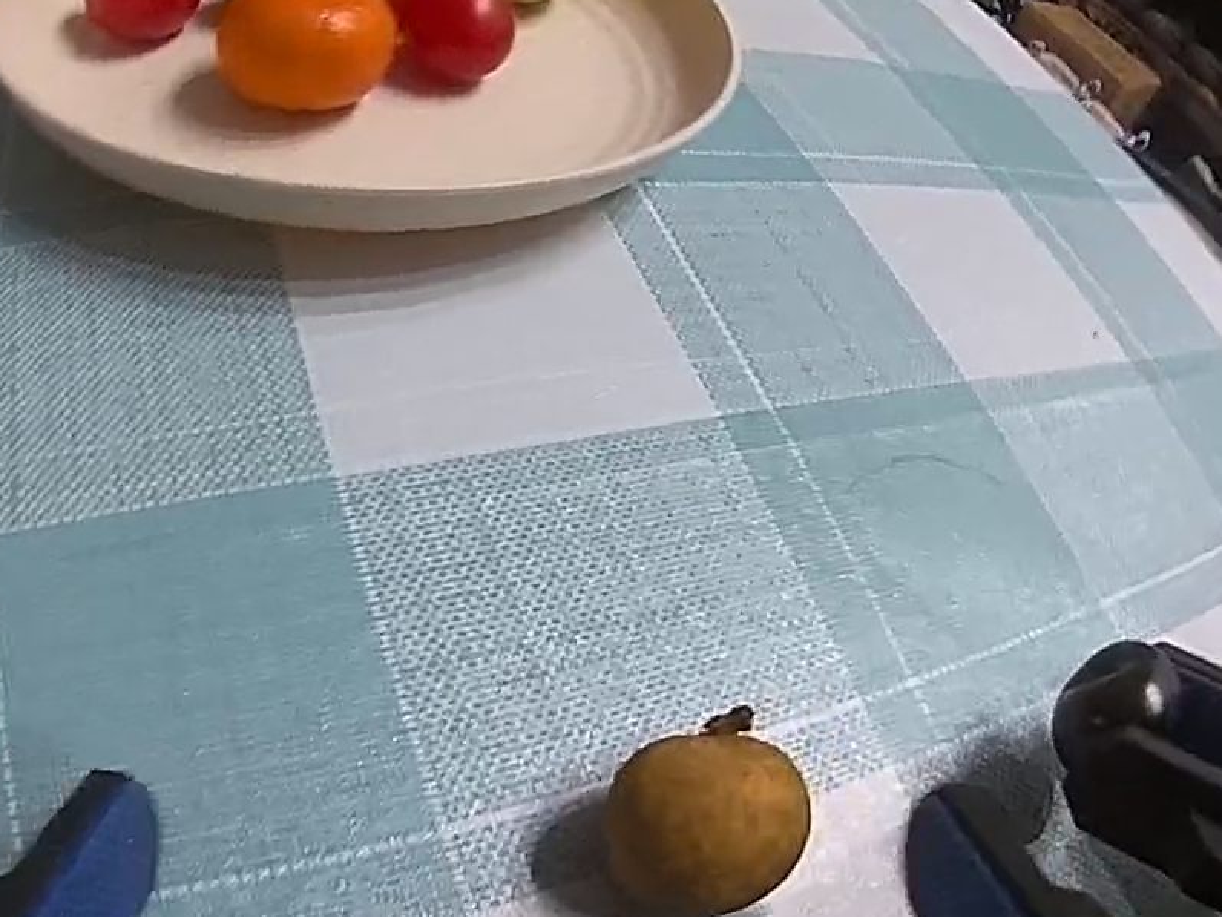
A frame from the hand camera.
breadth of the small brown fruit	29 millimeters.
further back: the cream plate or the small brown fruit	The cream plate.
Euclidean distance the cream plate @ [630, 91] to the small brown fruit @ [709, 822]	204 millimeters.
